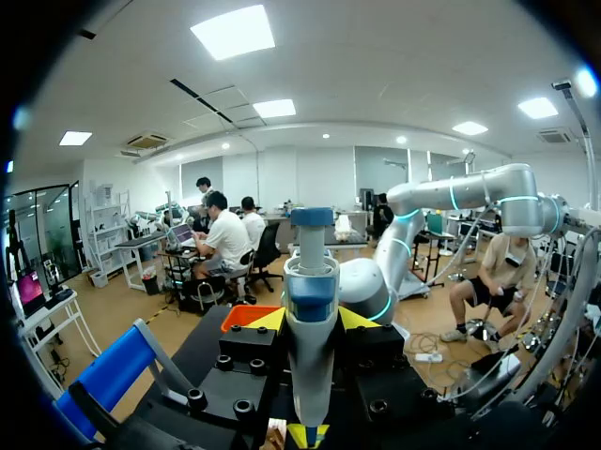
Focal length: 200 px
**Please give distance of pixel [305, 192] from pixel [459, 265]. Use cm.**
approx. 400 centimeters

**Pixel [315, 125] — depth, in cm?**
approx. 339 centimeters

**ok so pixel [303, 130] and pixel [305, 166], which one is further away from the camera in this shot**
pixel [305, 166]

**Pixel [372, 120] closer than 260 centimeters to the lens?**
no

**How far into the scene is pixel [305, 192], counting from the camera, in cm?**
approx. 517 centimeters

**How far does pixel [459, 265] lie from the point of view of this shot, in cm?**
approx. 269 centimeters

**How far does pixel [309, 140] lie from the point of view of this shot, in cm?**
approx. 439 centimeters

